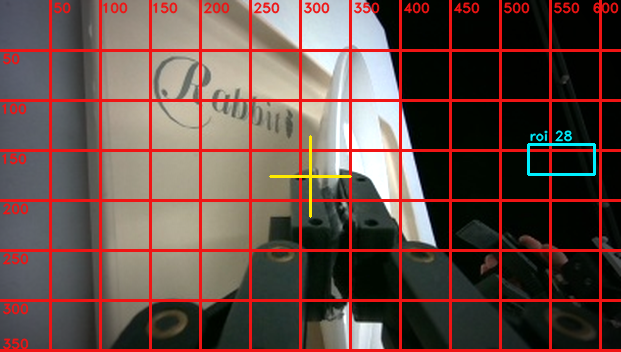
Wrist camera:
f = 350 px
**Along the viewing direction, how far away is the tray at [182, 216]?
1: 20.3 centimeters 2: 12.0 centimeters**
2: 12.0 centimeters

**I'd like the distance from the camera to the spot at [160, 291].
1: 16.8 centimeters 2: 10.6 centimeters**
2: 10.6 centimeters

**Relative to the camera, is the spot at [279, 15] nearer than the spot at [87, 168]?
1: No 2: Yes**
1: No

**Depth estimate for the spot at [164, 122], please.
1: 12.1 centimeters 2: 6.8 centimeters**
1: 12.1 centimeters

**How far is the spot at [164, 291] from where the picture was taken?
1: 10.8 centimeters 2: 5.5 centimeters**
1: 10.8 centimeters

